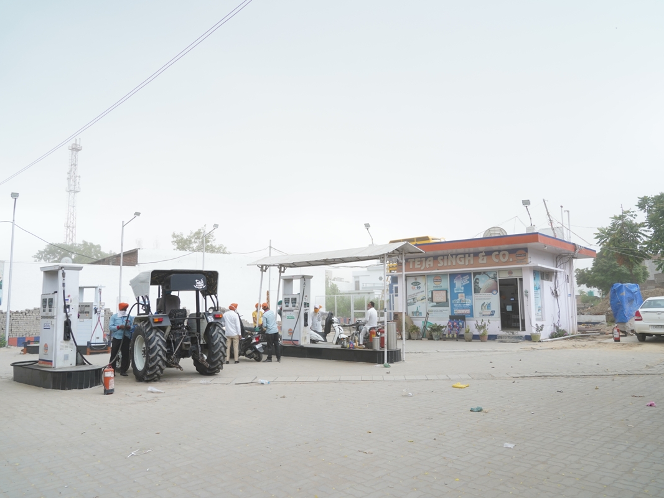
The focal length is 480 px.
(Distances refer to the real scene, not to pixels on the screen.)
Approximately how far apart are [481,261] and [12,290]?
26.8 metres

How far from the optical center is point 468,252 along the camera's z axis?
2073 cm

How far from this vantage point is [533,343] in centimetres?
1818

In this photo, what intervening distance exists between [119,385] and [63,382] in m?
1.11

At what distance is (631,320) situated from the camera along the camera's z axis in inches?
790

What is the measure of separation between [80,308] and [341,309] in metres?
21.0

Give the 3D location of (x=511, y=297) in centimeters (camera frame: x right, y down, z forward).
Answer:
(768, 209, 2053)

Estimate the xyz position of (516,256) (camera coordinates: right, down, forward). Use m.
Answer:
(7.47, 0.32, 19.41)

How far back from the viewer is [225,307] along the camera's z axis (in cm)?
3716

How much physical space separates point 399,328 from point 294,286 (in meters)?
7.25

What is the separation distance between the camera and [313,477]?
15.0 ft

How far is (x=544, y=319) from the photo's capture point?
1987cm

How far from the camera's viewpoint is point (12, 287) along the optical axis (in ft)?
95.6

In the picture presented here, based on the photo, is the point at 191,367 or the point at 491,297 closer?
the point at 191,367

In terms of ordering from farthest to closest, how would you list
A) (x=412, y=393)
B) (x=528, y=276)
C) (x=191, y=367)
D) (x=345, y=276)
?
(x=345, y=276)
(x=528, y=276)
(x=191, y=367)
(x=412, y=393)

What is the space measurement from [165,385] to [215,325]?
1.70m

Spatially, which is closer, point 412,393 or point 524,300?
point 412,393

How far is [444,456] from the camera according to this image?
5053mm

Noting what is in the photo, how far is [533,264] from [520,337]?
2.97m

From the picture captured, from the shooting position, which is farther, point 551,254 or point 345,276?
point 345,276

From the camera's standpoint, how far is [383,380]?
10446mm

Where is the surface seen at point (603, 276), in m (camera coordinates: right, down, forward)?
(24.67, 2.52, 43.42)

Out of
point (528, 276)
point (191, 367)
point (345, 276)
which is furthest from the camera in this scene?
point (345, 276)
